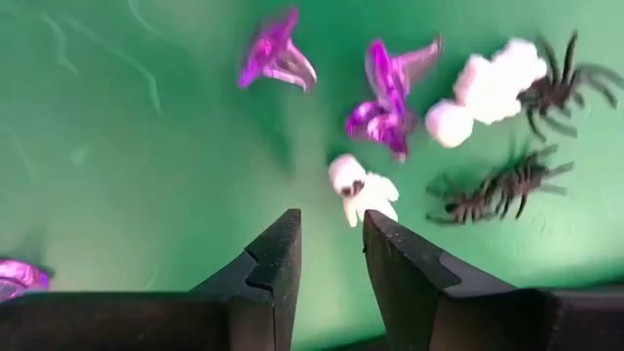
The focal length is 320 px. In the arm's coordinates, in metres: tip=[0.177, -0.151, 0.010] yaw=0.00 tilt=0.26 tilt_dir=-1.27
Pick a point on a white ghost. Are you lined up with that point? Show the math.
White ghost: at (363, 191)
Going straight down, the gripper lands at: (333, 195)
Error right in the picture ≈ 0.010 m
Error up in the picture ≈ 0.007 m
Picture right, in the arm's axes = (cos(yaw), sin(yaw)) = (cos(0.00), sin(0.00)) = (1.000, 0.000)
Picture up, in the arm's axes = (-sin(yaw), cos(yaw)) = (0.000, 1.000)
Move = error right × picture right + error up × picture up = 0.010 × (1.000, 0.000) + 0.007 × (0.000, 1.000) = (0.010, 0.007) m
New position = tip + move = (0.177, -0.151) + (0.010, 0.007) = (0.187, -0.144) m
Length of the move = √(0.010² + 0.007²) = 0.012 m
Lined up (within 0.02 m)? 0.012 < 0.02, so yes
